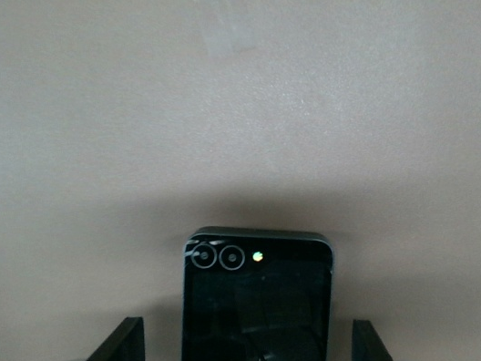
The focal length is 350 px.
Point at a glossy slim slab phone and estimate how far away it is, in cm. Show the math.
Pixel: (257, 285)
Edges: (183, 309), (329, 317)
Size in pixels = √((329 - 183)² + (317 - 309)²) = 146 px
Physical size ≈ 6.6 cm
Depth = focal length · physical size / size in pixels = 350 · 6.6 / 146 = 15.8 cm
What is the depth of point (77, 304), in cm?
18.2
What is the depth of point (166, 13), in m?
0.168
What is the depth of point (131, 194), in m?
0.177
